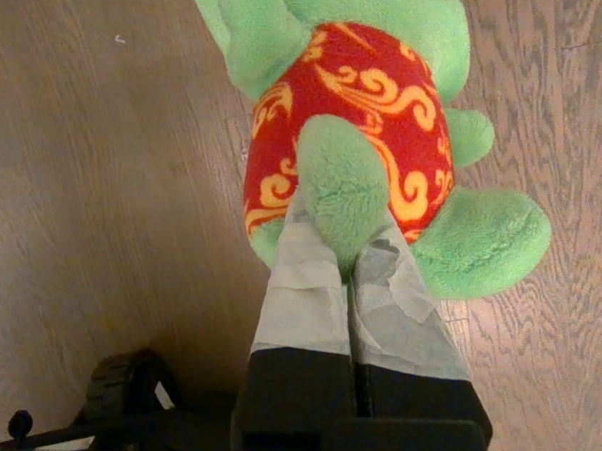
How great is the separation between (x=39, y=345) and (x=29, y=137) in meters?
0.305

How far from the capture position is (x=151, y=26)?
1.689ft

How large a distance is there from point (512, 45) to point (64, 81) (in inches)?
20.31

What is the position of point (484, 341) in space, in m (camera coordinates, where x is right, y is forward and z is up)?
(0.250, 0.636, -0.159)

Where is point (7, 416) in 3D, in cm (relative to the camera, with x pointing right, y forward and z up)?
(-45.4, 70.1, -29.5)

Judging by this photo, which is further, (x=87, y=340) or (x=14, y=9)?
(x=87, y=340)

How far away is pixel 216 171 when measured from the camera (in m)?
0.568

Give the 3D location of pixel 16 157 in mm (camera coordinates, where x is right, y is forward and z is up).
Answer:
(-359, 571, 86)

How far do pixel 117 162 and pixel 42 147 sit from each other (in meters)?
0.095

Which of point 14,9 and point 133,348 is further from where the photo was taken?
point 133,348

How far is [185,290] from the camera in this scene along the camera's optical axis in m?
0.624

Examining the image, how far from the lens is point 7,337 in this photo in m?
0.661

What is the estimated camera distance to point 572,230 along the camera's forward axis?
0.580 meters

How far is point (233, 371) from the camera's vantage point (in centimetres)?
66.1

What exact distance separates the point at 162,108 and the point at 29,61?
16.4 cm

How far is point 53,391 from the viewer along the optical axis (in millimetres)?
690

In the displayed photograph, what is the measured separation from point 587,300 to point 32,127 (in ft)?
2.434

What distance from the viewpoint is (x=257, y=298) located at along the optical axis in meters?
0.622

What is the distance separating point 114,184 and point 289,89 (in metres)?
0.499

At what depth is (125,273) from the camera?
619mm
